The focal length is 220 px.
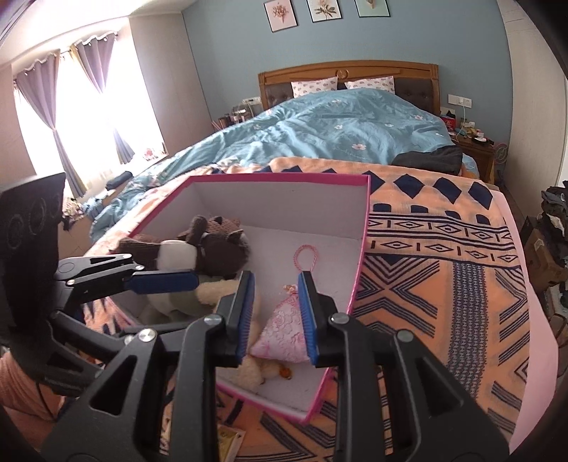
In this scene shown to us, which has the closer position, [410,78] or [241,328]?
[241,328]

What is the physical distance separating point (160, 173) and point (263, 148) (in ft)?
2.022

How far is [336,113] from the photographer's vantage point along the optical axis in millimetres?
1253

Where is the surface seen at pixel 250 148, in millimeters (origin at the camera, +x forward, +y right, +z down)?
(1032, -124, -372)

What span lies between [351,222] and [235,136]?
1240mm

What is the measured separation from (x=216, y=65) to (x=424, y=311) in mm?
2942

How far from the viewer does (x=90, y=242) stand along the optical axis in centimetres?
155.1

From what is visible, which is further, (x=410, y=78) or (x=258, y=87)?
(x=258, y=87)

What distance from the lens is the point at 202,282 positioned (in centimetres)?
23.2

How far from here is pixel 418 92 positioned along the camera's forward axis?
50.09 inches

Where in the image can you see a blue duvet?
(337, 132)

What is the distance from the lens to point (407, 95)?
1.338 m

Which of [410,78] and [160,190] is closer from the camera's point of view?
[160,190]

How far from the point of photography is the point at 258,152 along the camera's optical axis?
904 mm

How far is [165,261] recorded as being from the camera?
0.218 meters

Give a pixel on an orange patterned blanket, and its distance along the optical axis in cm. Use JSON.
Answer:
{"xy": [444, 270], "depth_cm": 21.8}

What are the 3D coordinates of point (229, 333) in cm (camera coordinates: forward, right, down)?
(7.4, -1.8, 4.2)

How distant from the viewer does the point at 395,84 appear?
134.1 cm

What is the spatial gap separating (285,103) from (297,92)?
10.91 inches

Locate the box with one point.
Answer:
[361, 226]
